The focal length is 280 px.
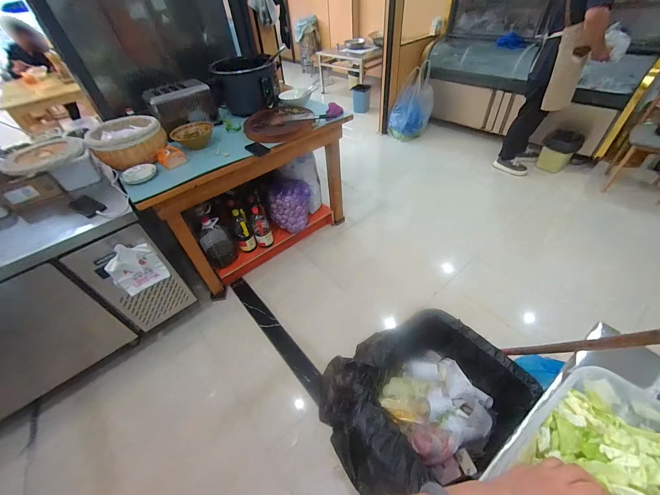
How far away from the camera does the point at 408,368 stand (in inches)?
39.95

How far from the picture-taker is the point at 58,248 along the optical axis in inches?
39.61

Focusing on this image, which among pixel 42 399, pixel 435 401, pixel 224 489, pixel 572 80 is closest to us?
pixel 435 401

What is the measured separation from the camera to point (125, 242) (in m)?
1.232

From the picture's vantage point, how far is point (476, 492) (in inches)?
13.10

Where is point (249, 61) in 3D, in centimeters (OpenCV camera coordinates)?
(-58.4, -135.3, 202.6)

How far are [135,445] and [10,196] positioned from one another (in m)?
1.295

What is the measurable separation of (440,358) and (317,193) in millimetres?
1421

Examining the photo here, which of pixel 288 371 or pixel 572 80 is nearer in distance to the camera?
pixel 288 371

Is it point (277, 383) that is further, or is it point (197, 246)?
point (197, 246)

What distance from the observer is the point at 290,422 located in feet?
4.171

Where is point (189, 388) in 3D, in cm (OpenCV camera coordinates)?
(-79.5, 80.2, 157.9)

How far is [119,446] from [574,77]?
364.0cm

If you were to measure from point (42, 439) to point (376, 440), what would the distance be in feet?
5.551

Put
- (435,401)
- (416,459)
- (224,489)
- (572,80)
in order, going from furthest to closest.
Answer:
(572,80)
(224,489)
(435,401)
(416,459)

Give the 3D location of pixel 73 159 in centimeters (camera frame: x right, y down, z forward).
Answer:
(-111.1, -38.0, 120.4)

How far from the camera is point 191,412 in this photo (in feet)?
5.049

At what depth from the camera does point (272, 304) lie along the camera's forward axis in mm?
1756

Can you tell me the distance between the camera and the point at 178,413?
1.529m

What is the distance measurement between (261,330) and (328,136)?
1225 mm

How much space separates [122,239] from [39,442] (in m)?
1.096

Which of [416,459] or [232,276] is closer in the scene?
[416,459]

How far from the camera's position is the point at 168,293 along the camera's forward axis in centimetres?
143.3
